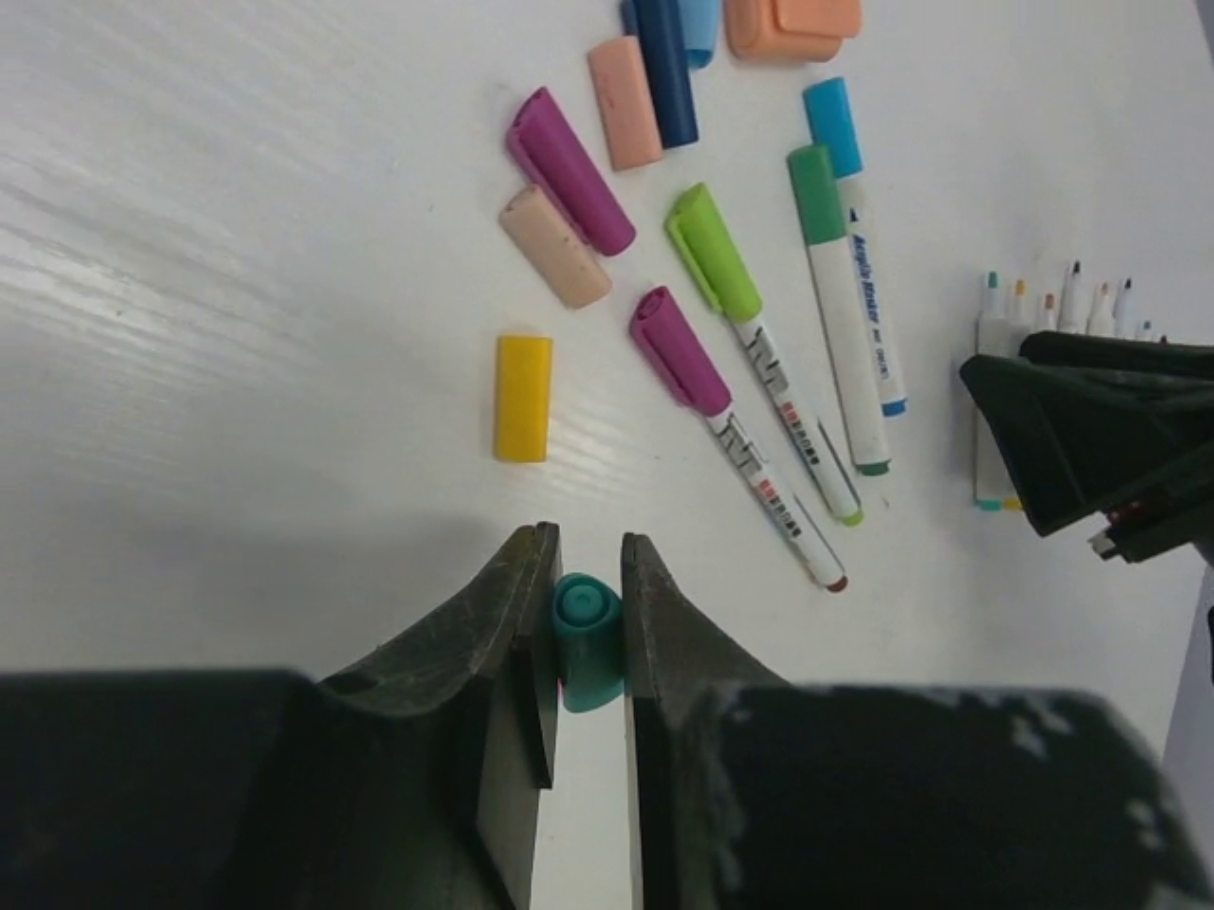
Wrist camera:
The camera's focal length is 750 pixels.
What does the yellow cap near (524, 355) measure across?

1.2 cm

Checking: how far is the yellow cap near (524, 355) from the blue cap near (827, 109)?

14.1 cm

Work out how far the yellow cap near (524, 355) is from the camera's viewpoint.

17.7 cm

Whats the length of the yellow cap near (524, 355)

3.0 cm

